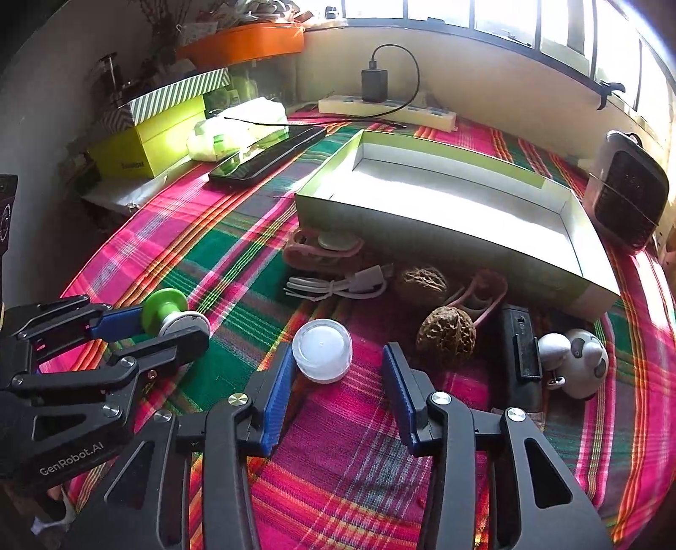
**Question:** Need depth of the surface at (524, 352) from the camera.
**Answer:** Roughly 3.9 in.

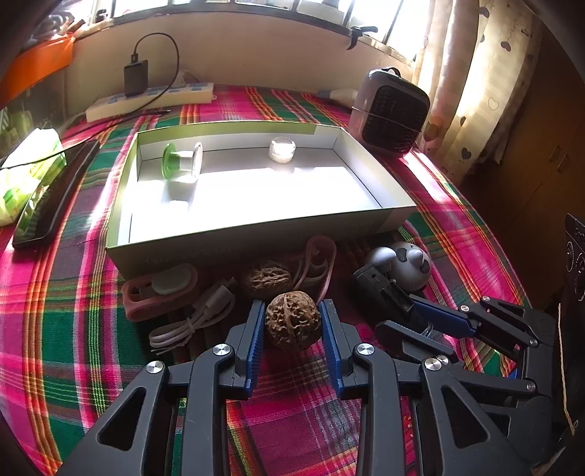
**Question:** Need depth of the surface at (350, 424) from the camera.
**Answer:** Roughly 3.9 in.

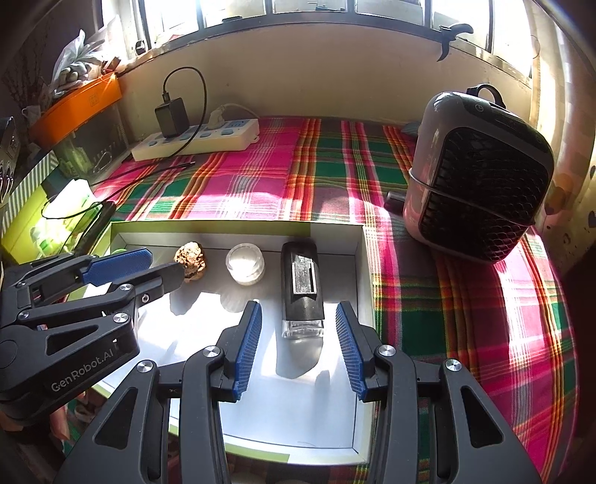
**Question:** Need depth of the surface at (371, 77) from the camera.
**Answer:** Roughly 11.8 in.

